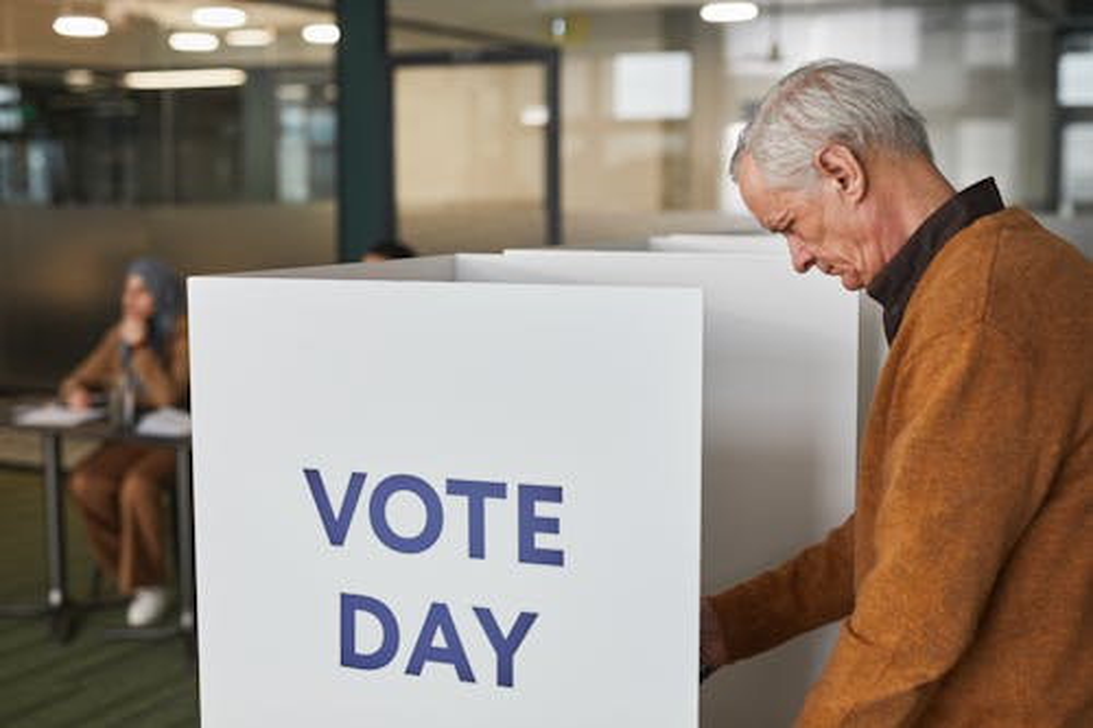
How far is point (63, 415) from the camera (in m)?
5.082
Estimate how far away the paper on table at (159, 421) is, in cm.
482.8
